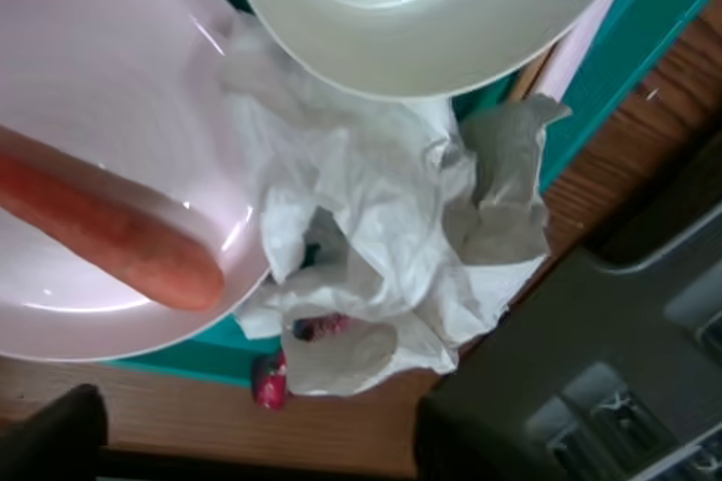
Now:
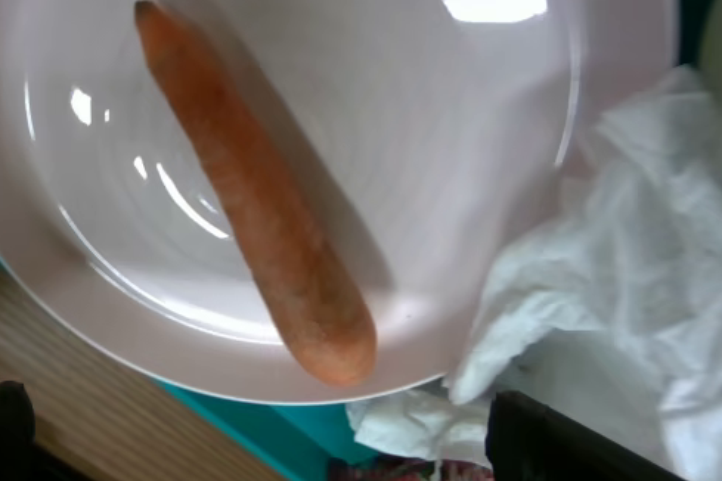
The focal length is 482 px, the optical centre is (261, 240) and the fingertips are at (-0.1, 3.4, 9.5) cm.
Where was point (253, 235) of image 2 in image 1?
[70, 240]
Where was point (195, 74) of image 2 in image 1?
out of view
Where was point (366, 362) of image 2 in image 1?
[210, 285]
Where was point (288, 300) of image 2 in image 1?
[125, 270]
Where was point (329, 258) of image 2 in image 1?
[135, 230]
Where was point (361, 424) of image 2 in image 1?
[242, 325]
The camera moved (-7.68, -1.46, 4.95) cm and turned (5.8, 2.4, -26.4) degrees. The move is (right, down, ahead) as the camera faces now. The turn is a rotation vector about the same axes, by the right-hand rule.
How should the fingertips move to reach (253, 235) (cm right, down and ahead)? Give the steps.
Match in image 1: (70, 240)
Lens distortion: small
With the camera's turn undone = (70, 240) rotated by (-5.8, -2.4, 26.4) degrees = (57, 197)
Parallax in x = 57 − 253 = -196 px
Pixels from centre = 57 − 261 = -204 px
Depth = (focal length × move right − pixels from centre × move ahead) / parallax = (482 × (-7.68) − (-204) × 4.95) / (-196) = (-3701.76 − (-1009.8)) / (-196) = -2691.96 / (-196) = 13.7 cm
Right of the camera = (x − centre x) × depth / focal length = (253 − 261) × 13.7 / 482 = -0.2 cm
Down from the camera = (y − centre y) × depth / focal length = (235 − 240) × 13.7 / 482 = -0.1 cm
From the fingertips = (right, down, depth) − fingertips = (-0.2, -0.1, 13.7) − (-0.1, 3.4, 9.5) = (-0.1, -3.5, 4.2) cm
Would closing now pinch that exact spot? no
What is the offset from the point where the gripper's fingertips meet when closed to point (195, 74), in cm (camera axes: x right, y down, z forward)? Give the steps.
Match in image 1: out of view, so can't triangulate
Depth by eye ≈ 12.1 cm
Right of the camera = (x − centre x) × depth / focal length = (195 − 261) × 12.1 / 482 = -1.7 cm
Down from the camera = (y − centre y) × depth / focal length = (74 − 240) × 12.1 / 482 = -4.2 cm
From the fingertips = (right, down, depth) − fingertips = (-1.7, -4.2, 12.1) − (-0.1, 3.4, 9.5) = (-1.6, -7.6, 2.6) cm
Would closing now pinch that exact spot? no
